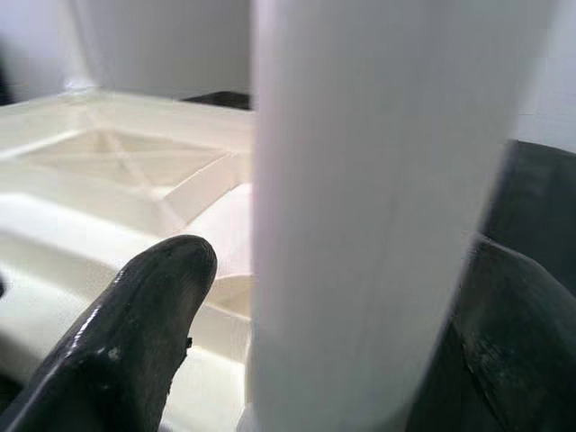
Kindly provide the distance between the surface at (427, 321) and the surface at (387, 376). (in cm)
1.2 centimetres.

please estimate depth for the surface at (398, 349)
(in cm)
6.4 centimetres.

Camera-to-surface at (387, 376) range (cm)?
6.5 centimetres.

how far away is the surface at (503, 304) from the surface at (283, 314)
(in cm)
3.9 centimetres.

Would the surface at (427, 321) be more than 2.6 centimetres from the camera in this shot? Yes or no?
Yes.

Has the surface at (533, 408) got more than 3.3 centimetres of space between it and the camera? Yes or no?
Yes.

